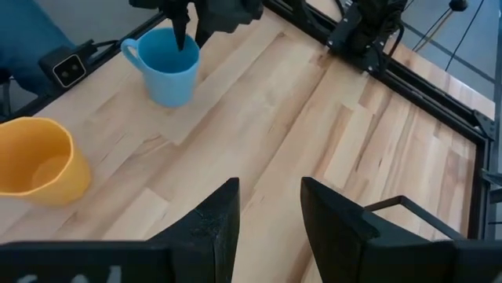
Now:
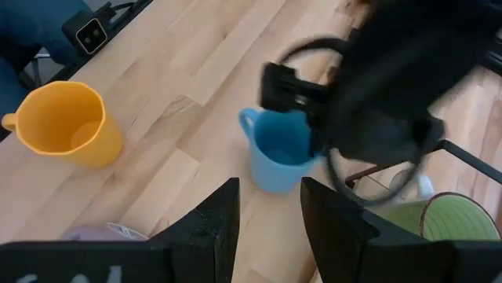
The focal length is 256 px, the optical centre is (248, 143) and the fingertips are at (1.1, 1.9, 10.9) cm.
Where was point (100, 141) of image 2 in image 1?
[64, 179]
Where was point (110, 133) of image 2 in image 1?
[76, 170]
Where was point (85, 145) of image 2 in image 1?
[47, 185]
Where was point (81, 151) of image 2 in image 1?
[41, 192]
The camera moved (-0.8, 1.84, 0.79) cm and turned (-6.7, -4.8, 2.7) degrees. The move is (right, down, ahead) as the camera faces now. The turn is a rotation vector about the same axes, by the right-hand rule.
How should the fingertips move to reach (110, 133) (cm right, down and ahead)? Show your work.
In image 1: (76, 170)
Lens distortion: small, but the point shifts too little to triangulate reliably
Depth by eye ≈ 30.6 cm
Right of the camera ≈ -16.7 cm
Down from the camera ≈ -1.2 cm
From the fingertips = (right, down, depth) - fingertips = (-16.7, -1.2, 30.6) - (1.1, 1.9, 10.9) = (-17.8, -3.1, 19.7) cm
Is that point where the fingertips would close? no
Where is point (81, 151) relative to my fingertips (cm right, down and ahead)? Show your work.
In image 1: (41, 192)
Lens distortion: small
With the camera's turn undone = (41, 192) rotated by (6.7, 4.8, -2.7) degrees = (79, 168)
Disparity in y = 168 - 151 = 17 px
Pixels from centre = 168 - 143 = 25 px
Depth = (focal length × move down - pixels from centre × move ahead) / disparity = (256 × 1.84 - 25 × 0.79) / 17 = (471.04 - 19.75) / 17 = 451.29 / 17 = 26.5 cm
Right of the camera = (x - centre x) × depth / focal length = (81 - 248) × 26.5 / 256 = -17.3 cm
Down from the camera = (y - centre y) × depth / focal length = (151 - 143) × 26.5 / 256 = 0.8 cm
From the fingertips = (right, down, depth) - fingertips = (-17.3, 0.8, 26.5) - (1.1, 1.9, 10.9) = (-18.4, -1.1, 15.6) cm
Is that point where the fingertips would close? no
